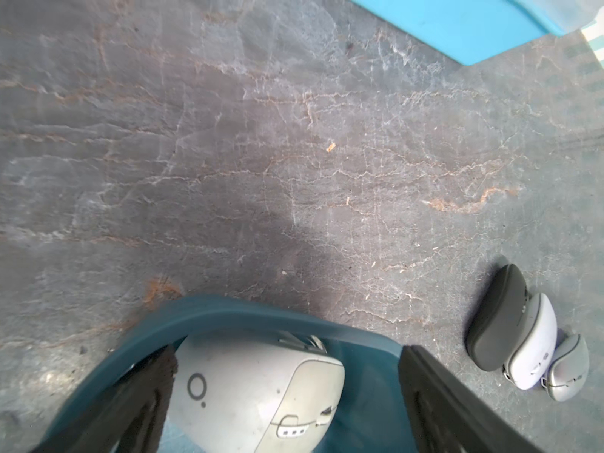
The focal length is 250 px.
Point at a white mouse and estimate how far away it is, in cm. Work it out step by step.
Location: (526, 364)
Edges: (518, 387), (550, 303)
Span in pixels = sqrt((550 - 518)^2 + (387 - 303)^2) = 90 px
Real span: about 10.3 cm
Distance = focal length * real span / span in pixels = 250 * 10.3 / 90 = 28.6 cm
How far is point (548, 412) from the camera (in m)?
0.351
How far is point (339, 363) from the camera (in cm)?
14.5
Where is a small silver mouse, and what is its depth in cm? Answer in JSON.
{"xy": [567, 373], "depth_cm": 33.0}
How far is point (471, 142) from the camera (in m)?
0.260
